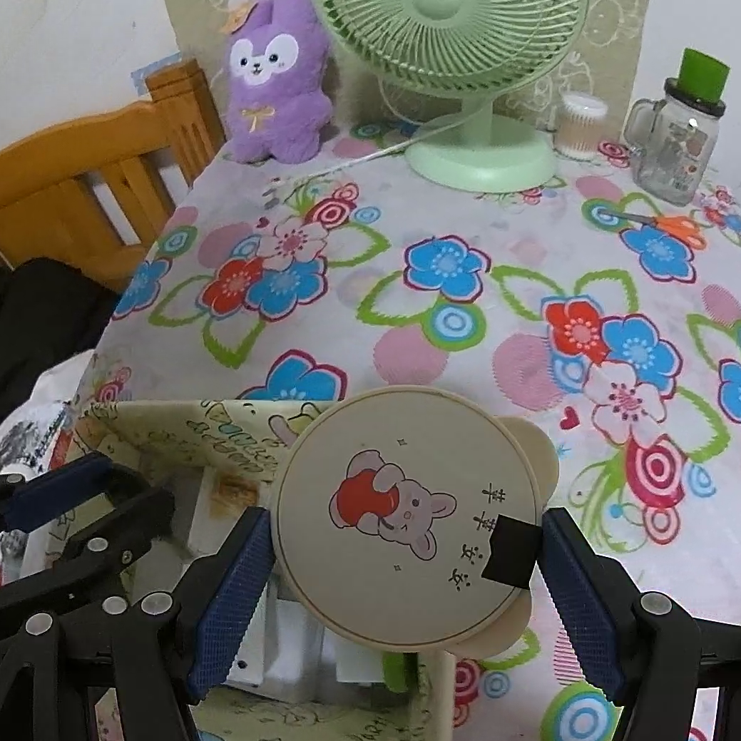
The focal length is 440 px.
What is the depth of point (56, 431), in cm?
44.2
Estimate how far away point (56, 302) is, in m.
0.647
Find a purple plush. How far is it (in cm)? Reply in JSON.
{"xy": [277, 114], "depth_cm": 40.3}
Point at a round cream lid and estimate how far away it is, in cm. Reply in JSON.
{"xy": [388, 497], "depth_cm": 11.5}
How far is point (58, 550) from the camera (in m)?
0.159
